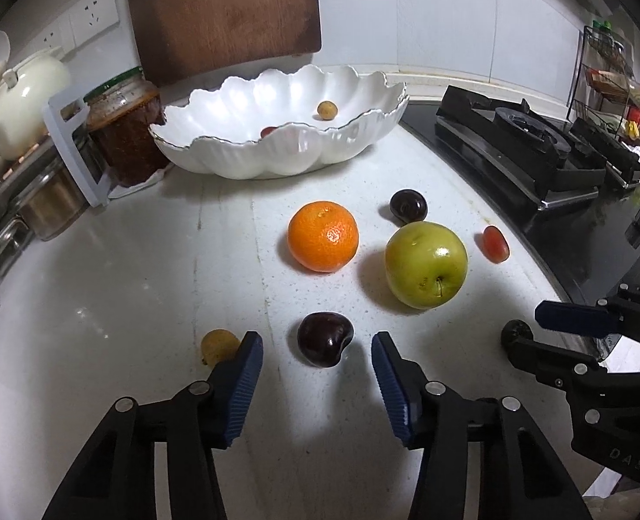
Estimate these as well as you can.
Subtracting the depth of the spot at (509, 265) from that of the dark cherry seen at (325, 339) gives -4 centimetres.
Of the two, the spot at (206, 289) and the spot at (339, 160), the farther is the spot at (339, 160).
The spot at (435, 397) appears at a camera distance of 7 centimetres.
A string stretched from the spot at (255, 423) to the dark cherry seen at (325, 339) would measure 6 centimetres.
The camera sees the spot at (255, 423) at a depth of 12 centimetres.
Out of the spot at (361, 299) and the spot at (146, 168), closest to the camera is the spot at (361, 299).
